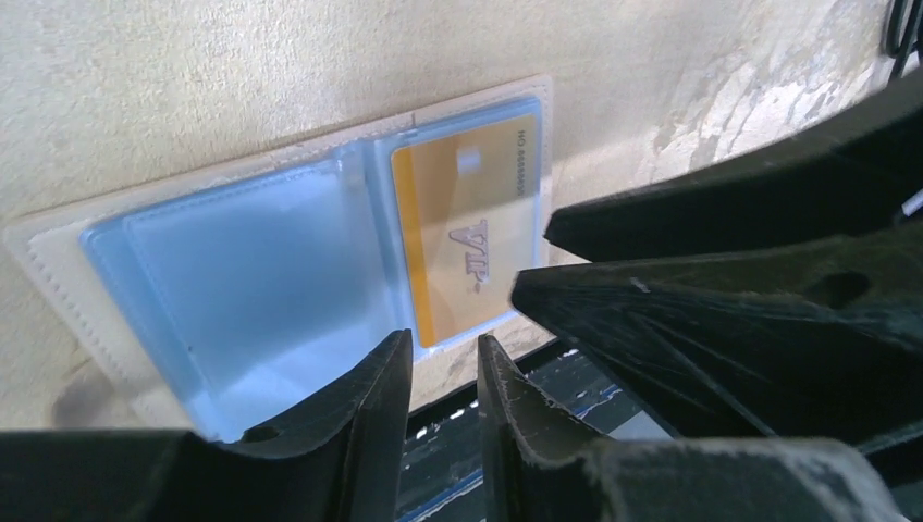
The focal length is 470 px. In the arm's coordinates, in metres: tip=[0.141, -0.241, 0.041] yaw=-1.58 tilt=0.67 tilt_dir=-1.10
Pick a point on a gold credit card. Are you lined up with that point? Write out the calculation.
Gold credit card: at (466, 176)
Where the gripper would land if lowered straight down: (393, 291)
Gap right in the picture ≈ 0.031 m
Gap up in the picture ≈ 0.039 m
Picture right, in the arm's axes = (cos(yaw), sin(yaw)) = (cos(-1.58), sin(-1.58)) = (-0.009, -1.000)
Picture up, in the arm's axes = (-sin(yaw), cos(yaw)) = (1.000, -0.009)
Move = gap right × picture right + gap up × picture up = 0.031 × (-0.009, -1.000) + 0.039 × (1.000, -0.009) = (0.039, -0.031) m
Target = tip + move = (0.141, -0.241) + (0.039, -0.031) = (0.180, -0.272) m
Distance to move = √(0.039² + (-0.031)²) = 0.050 m
Lined up (within 0.02 m)? 0.050 ≥ 0.02, so no
